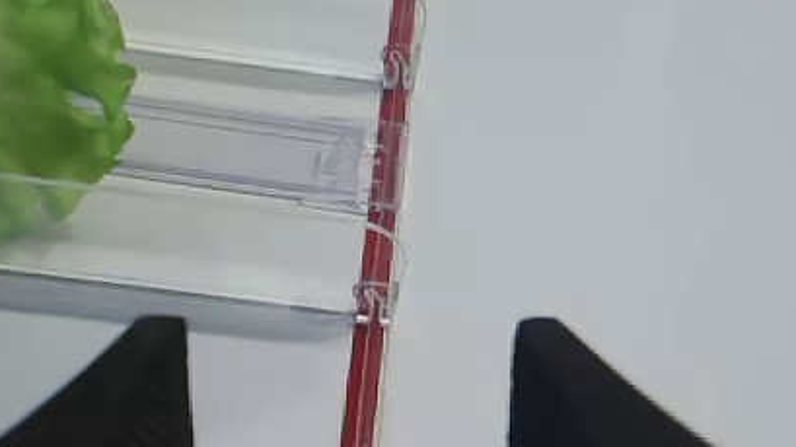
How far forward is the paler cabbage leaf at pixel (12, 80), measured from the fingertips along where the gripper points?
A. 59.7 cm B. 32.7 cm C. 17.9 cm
C

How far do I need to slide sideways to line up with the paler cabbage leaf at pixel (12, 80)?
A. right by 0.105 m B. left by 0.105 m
B

